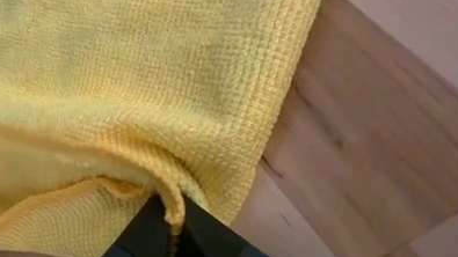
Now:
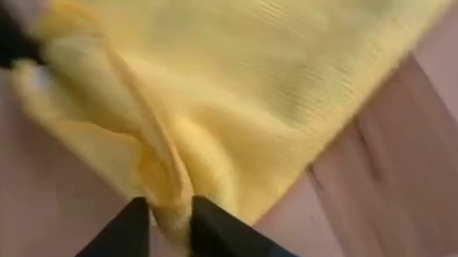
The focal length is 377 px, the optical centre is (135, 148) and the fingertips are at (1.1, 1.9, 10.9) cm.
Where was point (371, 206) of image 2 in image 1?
[340, 178]
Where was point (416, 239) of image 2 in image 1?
[409, 203]
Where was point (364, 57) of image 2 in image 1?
[276, 13]
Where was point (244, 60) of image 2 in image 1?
[155, 62]
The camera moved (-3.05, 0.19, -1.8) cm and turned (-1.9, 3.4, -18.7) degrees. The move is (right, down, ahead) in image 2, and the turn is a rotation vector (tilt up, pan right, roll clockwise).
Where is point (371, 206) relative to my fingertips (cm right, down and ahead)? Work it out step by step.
In image 1: (340, 178)
Lens distortion: small
Corrected for the turn = (340, 178) rotated by (1.9, -3.4, 18.7) degrees = (294, 223)
Parallax in x = 294 - 371 = -77 px
Pixels from centre = 294 - 135 = 159 px
Depth = (focal length × move right - pixels from centre × move ahead) / parallax = (377 × (-3.05) - 159 × (-1.8)) / (-77) = (-1149.85 - (-286.2)) / (-77) = -863.65 / (-77) = 11.2 cm
Right of the camera = (x - centre x) × depth / focal length = (371 - 135) × 11.2 / 377 = 7.0 cm
Down from the camera = (y - centre y) × depth / focal length = (206 - 148) × 11.2 / 377 = 1.7 cm
Offset = (right, down, depth) - fingertips = (7.0, 1.7, 11.2) - (1.1, 1.9, 10.9) = (5.9, -0.2, 0.3) cm
Would the fingertips close on that exact spot? no
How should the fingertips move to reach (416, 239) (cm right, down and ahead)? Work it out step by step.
In image 1: (409, 203)
Lens distortion: small
Corrected for the turn = (409, 203) rotated by (1.9, -3.4, 18.7) degrees = (346, 266)
Parallax in x = 346 - 416 = -70 px
Pixels from centre = 346 - 135 = 211 px
Depth = (focal length × move right - pixels from centre × move ahead) / parallax = (377 × (-3.05) - 211 × (-1.8)) / (-70) = (-1149.85 - (-379.8)) / (-70) = -770.05 / (-70) = 11.0 cm
Right of the camera = (x - centre x) × depth / focal length = (416 - 135) × 11.0 / 377 = 8.2 cm
Down from the camera = (y - centre y) × depth / focal length = (239 - 148) × 11.0 / 377 = 2.7 cm
Offset = (right, down, depth) - fingertips = (8.2, 2.7, 11.0) - (1.1, 1.9, 10.9) = (7.1, 0.8, 0.1) cm
Would the fingertips close on that exact spot? no
